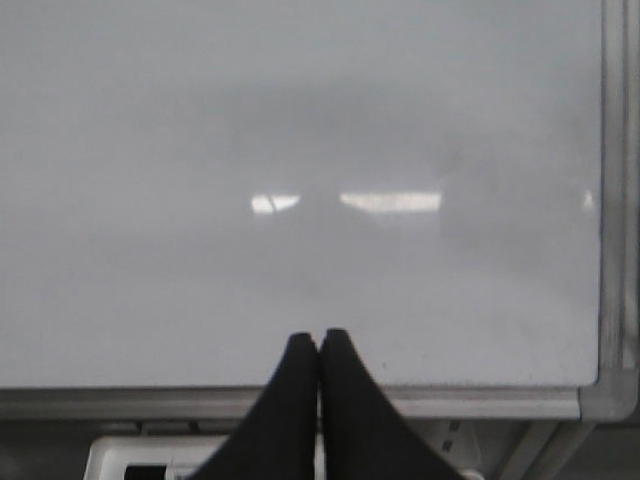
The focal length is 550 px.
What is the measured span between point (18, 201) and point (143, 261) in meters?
0.073

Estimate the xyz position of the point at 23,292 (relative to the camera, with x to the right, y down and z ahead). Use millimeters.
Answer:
(-162, 29, 307)

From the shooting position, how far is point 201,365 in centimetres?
31.4

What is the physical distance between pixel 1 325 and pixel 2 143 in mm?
99

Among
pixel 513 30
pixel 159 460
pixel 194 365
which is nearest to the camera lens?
pixel 513 30

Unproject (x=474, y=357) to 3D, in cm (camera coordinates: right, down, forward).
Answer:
(8.6, 6.5, 31.3)

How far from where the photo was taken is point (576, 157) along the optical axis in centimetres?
29.4

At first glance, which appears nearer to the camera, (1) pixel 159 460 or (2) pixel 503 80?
(2) pixel 503 80

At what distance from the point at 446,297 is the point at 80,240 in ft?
0.661

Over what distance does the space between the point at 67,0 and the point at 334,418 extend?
0.932 ft

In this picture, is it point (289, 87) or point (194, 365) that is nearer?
point (289, 87)

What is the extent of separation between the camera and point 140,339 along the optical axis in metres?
0.312

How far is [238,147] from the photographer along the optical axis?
0.968 ft

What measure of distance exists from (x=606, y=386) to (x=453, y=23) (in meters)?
0.213

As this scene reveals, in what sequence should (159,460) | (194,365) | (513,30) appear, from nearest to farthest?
1. (513,30)
2. (194,365)
3. (159,460)

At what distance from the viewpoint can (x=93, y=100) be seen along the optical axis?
29.1 cm

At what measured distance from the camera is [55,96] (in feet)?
0.955

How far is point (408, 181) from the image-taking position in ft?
0.976

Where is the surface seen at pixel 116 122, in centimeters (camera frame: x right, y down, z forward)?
(-10.7, -6.2, 29.3)

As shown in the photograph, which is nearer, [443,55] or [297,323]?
[443,55]

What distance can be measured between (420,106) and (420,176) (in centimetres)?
3.7

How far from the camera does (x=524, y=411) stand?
312mm

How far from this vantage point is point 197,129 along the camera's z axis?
0.963ft
